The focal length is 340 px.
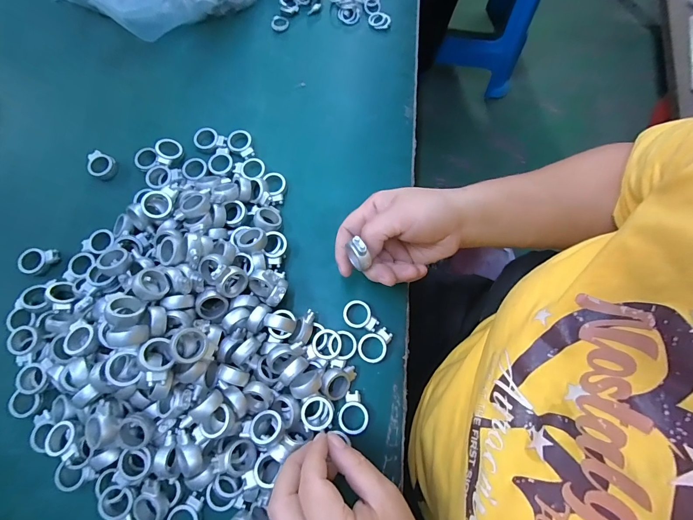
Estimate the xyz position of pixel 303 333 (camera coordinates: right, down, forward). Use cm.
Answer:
(-3.8, 6.4, 29.9)

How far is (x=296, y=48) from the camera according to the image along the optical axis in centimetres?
41.2

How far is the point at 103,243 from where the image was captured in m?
0.337

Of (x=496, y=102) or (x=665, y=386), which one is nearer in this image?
(x=665, y=386)

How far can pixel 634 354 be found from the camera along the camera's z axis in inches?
6.39

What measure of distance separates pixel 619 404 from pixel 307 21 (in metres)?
0.481

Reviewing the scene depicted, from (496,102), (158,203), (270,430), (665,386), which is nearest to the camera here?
(665,386)

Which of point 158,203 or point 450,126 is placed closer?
point 158,203

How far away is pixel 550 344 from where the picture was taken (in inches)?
7.67

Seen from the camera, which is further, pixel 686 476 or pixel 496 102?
pixel 496 102

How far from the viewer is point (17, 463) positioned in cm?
28.6

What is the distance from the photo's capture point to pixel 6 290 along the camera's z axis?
1.112 feet

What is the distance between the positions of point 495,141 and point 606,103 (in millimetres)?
431

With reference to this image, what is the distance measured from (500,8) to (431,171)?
82.5cm

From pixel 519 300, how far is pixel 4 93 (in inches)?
24.95

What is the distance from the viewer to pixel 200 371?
266mm

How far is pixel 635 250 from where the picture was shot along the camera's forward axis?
0.175 meters

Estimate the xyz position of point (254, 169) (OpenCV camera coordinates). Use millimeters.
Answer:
(-100, -98, 368)

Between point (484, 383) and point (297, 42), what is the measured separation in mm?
421

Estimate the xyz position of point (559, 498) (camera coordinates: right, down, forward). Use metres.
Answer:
(0.100, 0.112, 0.160)

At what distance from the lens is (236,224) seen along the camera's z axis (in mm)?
333

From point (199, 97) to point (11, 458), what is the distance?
1.249ft

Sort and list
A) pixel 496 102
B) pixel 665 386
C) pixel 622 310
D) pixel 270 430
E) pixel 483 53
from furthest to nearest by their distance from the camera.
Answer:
pixel 496 102 > pixel 483 53 > pixel 270 430 > pixel 622 310 > pixel 665 386
